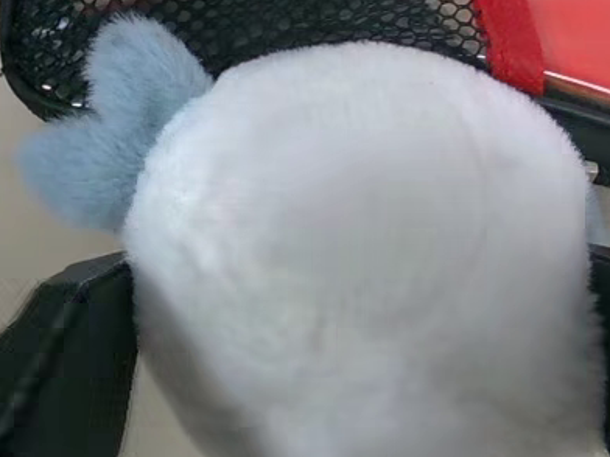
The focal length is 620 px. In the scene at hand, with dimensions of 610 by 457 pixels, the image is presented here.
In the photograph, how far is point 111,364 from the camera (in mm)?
81

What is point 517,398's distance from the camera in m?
0.08

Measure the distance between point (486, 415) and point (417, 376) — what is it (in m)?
0.01

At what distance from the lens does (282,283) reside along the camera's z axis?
0.08 m

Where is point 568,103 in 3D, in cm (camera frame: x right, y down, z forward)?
(6.0, -2.9, 14.0)

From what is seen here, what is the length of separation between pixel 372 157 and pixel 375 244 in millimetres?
11

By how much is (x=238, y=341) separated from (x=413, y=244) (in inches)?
1.00

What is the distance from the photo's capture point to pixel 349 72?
0.276ft

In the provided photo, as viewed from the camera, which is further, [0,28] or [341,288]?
[0,28]

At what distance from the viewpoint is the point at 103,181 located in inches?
4.19

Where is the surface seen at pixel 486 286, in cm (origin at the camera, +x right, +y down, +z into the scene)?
(2.3, 0.7, 7.9)

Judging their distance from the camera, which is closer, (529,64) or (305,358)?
(305,358)

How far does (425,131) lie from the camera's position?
0.264 ft

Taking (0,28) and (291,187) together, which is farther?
(0,28)

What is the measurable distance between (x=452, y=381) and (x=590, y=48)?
0.11 m

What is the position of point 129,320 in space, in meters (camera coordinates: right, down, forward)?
(-0.025, 0.013, 0.088)

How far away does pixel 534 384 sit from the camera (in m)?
0.08

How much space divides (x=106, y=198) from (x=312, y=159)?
0.04 metres

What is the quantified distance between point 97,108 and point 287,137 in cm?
6.4

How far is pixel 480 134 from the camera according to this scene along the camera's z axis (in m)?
0.08

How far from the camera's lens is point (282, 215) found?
0.255ft
